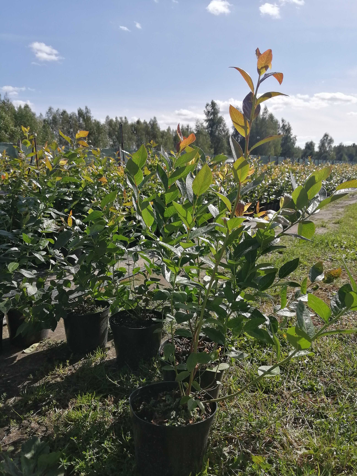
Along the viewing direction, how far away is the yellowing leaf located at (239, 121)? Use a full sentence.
The z-distance from the camera to the yellowing leaf located at (239, 121) is 79.9 cm.
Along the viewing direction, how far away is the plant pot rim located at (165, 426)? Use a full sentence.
The z-distance from the camera to the plant pot rim located at (165, 426) is 91.8 cm.
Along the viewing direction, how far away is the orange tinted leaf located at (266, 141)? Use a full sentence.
The z-distance from the camera to the orange tinted leaf located at (266, 141) is 80.8 cm.
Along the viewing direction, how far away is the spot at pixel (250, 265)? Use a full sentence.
The z-distance from the camera to the spot at pixel (250, 265) is 85.2 cm.
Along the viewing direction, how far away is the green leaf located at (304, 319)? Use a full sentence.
The z-distance from the camera to the green leaf located at (304, 319) is 80.2 cm.
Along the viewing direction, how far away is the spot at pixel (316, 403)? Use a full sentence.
The z-distance from the camera to the spot at pixel (316, 403) is 123.0 cm.
